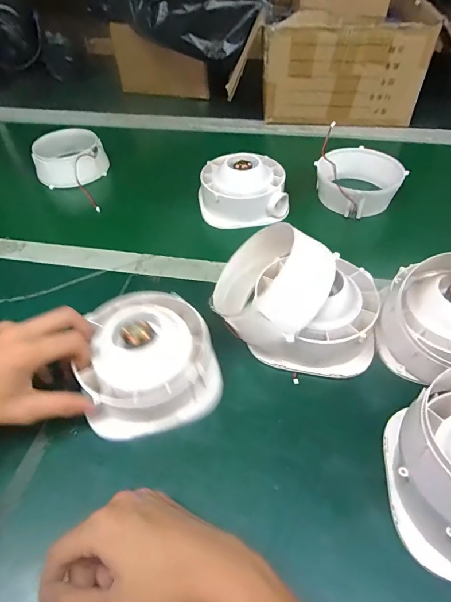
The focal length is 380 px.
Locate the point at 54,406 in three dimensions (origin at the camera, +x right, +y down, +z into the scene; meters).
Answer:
(-0.149, 0.092, 0.332)

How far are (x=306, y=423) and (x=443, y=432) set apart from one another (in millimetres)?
113

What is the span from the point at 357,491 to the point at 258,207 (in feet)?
1.293

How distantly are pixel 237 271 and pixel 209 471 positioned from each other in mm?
207

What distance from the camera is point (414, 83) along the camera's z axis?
0.694m

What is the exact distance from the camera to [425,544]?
0.953ft

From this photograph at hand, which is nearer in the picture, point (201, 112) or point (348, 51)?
point (348, 51)

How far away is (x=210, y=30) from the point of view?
2.350 feet

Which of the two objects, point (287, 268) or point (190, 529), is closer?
point (190, 529)

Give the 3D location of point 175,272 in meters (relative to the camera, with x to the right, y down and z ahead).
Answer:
(-0.064, -0.037, 0.493)

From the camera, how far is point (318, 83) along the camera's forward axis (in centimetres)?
70.2

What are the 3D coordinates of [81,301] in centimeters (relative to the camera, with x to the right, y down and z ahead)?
(-18.7, 0.1, 49.3)

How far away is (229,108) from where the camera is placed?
84.6 centimetres

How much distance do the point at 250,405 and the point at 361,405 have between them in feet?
0.351

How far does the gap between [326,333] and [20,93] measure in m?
1.056

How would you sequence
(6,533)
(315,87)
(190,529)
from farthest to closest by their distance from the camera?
(315,87)
(6,533)
(190,529)

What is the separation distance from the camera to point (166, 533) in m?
0.250

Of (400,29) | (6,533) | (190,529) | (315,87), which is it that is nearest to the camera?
(190,529)

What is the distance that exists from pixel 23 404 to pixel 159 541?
163 mm

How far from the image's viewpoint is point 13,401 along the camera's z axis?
1.032 feet

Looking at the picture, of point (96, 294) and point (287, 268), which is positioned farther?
point (96, 294)

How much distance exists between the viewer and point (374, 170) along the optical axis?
1.888 ft

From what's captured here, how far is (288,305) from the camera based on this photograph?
343mm
